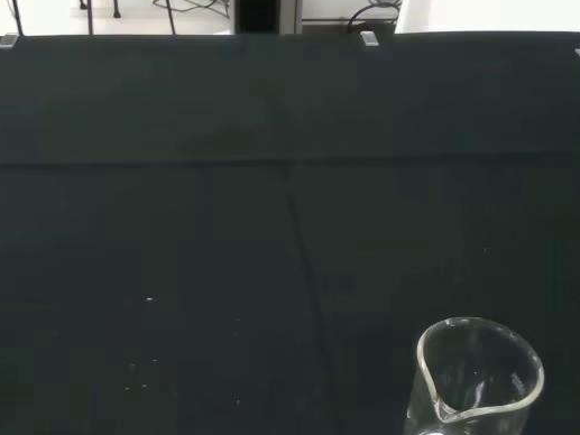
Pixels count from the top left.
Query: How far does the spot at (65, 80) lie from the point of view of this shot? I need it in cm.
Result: Roughly 84.5 cm from the viewpoint.
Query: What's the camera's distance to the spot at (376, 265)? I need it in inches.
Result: Around 23.5 in.
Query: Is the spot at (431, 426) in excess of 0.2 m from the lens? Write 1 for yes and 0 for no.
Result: 1
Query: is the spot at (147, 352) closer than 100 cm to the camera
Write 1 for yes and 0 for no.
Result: 1
